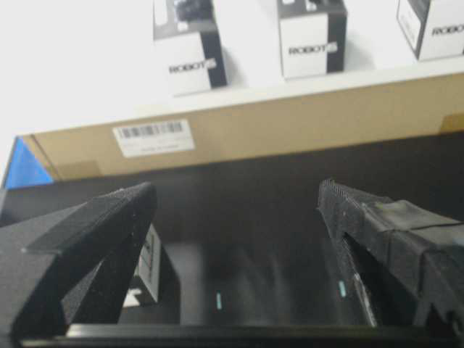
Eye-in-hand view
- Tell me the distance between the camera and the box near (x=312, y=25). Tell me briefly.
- 33.1 centimetres from the camera.
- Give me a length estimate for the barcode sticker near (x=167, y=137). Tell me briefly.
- It comes to about 6.8 centimetres.
